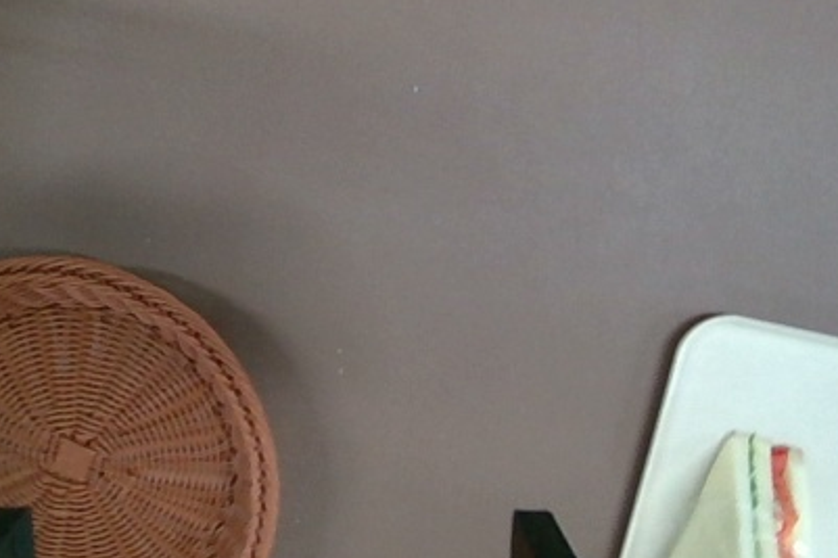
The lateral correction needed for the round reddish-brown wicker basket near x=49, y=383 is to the left.
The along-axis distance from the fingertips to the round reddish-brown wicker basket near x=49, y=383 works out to 380 millimetres.
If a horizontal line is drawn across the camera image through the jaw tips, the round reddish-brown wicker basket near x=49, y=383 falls above it.
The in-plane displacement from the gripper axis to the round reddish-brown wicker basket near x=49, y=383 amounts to 185 millimetres left and 98 millimetres down.
